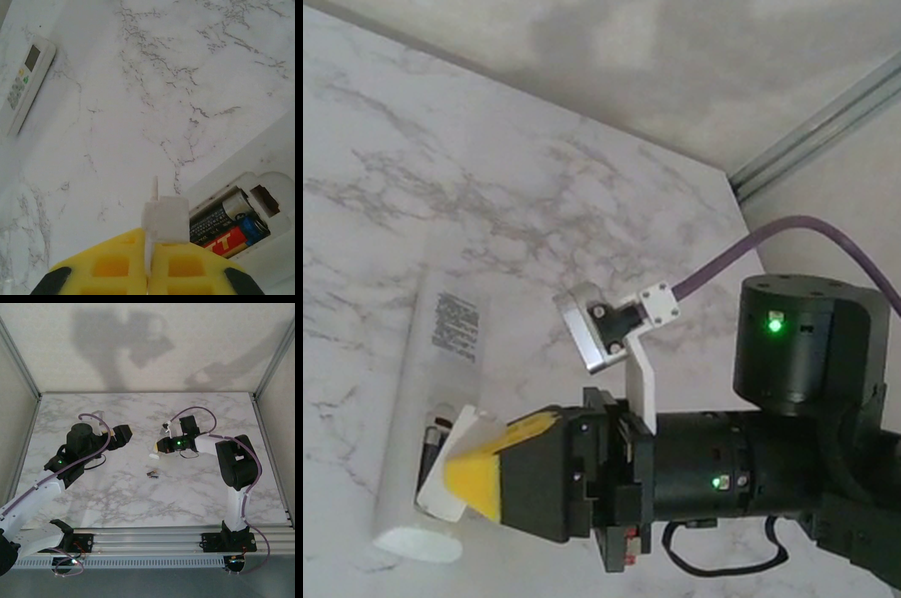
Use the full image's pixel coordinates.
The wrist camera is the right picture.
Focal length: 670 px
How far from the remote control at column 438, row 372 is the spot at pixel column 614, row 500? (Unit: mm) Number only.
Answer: 145
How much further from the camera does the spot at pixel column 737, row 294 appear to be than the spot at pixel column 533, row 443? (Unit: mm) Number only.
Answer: 427
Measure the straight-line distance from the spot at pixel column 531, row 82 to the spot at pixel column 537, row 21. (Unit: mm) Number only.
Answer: 72
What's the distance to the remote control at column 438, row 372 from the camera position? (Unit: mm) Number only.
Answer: 391
